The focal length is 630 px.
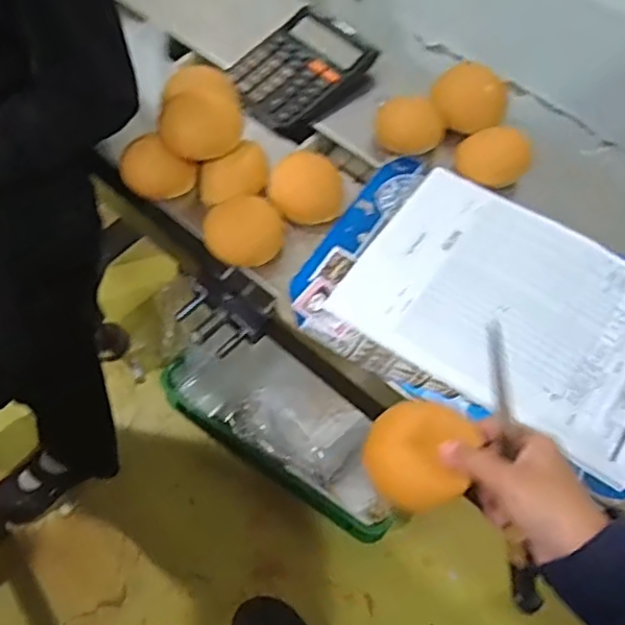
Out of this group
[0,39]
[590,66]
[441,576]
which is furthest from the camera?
[590,66]

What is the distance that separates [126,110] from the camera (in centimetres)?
64.0

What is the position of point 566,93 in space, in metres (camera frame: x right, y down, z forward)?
(0.641, -0.552, 1.733)

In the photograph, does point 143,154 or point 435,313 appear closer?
point 435,313

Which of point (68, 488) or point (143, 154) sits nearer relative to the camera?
point (143, 154)

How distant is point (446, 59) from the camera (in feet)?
6.026

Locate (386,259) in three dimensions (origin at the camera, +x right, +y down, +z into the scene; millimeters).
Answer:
(70, -50, 636)

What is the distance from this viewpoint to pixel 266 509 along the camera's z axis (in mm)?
1372

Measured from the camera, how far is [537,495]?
1.281ft

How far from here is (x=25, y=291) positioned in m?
0.805

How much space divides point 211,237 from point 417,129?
0.870 ft

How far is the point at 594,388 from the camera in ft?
1.854

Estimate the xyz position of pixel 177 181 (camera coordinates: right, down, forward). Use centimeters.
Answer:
(-14.4, -13.7, 67.3)

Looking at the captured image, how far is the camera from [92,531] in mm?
1327

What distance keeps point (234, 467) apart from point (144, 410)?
277 millimetres

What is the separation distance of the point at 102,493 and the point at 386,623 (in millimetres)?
671

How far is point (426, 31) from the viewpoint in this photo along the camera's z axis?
1.816m

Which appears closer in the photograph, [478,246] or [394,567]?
[478,246]

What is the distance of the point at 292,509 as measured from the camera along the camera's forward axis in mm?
1374

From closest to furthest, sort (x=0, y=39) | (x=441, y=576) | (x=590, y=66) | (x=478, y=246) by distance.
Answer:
(x=0, y=39) → (x=478, y=246) → (x=441, y=576) → (x=590, y=66)

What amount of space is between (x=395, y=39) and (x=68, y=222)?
1.355 metres

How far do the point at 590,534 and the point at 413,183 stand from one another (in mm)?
413

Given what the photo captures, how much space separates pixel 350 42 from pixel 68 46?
1.127 ft
